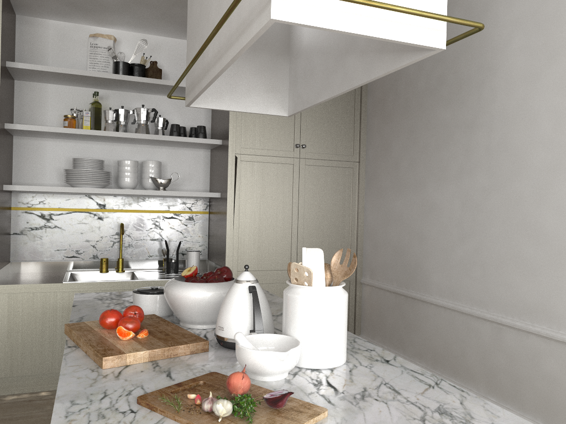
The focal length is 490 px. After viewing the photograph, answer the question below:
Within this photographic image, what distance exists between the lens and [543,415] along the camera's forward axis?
2180mm

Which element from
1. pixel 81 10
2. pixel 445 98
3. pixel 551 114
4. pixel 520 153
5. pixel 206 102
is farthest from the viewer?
pixel 81 10

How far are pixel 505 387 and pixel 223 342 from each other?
1.67 m

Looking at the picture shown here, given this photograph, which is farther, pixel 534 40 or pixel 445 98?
pixel 445 98

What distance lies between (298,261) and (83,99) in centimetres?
189

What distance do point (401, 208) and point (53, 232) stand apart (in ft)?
7.74

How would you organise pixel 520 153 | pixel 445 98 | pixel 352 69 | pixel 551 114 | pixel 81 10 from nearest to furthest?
pixel 352 69
pixel 551 114
pixel 520 153
pixel 445 98
pixel 81 10

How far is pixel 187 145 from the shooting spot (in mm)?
3544

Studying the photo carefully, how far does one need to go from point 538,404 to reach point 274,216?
1908 millimetres

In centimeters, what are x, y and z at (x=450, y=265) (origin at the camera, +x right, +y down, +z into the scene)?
(95, 30, 276)

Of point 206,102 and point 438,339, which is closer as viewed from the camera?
point 206,102

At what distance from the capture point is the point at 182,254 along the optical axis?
12.1 ft

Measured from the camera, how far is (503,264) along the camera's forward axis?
2411 millimetres

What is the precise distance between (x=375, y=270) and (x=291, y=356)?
2436 millimetres

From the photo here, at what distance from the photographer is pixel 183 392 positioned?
103cm

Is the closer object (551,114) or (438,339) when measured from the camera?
(551,114)

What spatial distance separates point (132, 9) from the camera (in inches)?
123

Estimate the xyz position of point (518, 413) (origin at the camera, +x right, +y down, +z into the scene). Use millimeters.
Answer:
(1101, 946, 2295)

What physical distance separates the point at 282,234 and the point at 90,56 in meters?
1.80

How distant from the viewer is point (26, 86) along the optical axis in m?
3.30

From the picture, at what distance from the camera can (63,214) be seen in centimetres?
338

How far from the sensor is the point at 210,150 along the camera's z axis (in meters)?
3.75

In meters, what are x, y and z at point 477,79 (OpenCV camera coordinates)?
(1.03, -0.70, 2.60)
